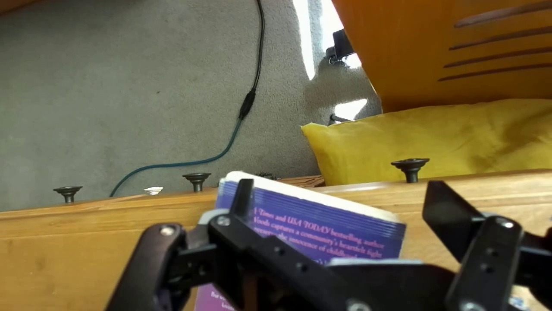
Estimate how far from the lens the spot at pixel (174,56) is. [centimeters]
109.8 centimeters
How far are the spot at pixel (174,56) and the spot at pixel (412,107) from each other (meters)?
0.878 meters
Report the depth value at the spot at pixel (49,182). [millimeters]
1272 millimeters
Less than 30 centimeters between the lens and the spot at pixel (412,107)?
No
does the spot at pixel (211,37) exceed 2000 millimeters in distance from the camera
No
